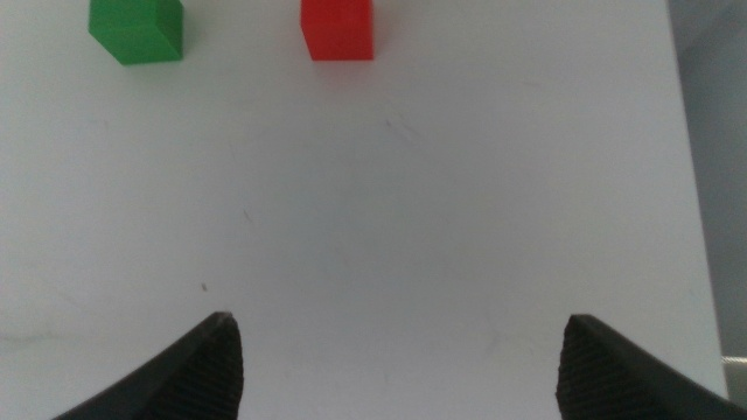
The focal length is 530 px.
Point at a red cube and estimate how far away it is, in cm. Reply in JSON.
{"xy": [339, 28], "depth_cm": 38.2}
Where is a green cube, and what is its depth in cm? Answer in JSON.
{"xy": [138, 28], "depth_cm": 39.1}
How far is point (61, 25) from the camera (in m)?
0.447
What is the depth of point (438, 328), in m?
0.384
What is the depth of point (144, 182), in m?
0.415
